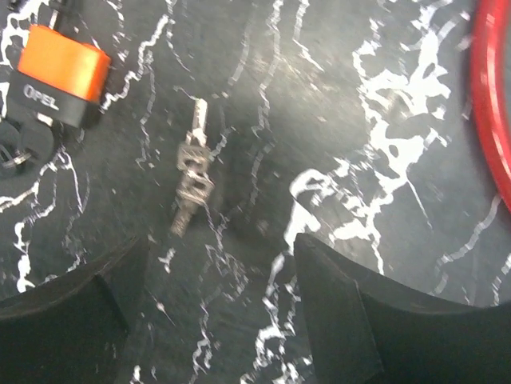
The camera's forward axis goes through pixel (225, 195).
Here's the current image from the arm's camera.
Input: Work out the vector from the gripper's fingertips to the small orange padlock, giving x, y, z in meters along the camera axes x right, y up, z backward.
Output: (-0.085, 0.077, -0.028)
